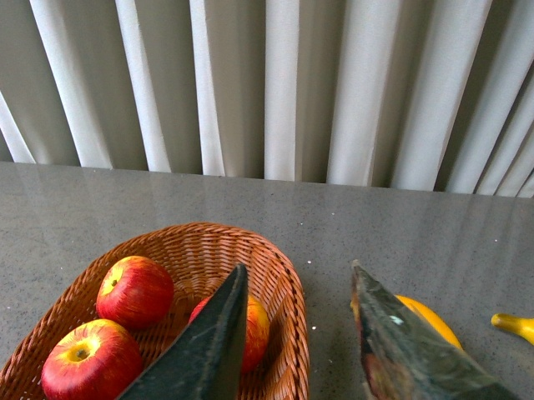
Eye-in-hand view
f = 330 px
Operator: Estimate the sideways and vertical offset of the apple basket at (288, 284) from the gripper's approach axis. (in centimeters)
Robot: right: 1.4 cm, then down: 17.0 cm
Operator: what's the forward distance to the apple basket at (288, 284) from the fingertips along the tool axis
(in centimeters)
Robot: approx. 17.3 cm
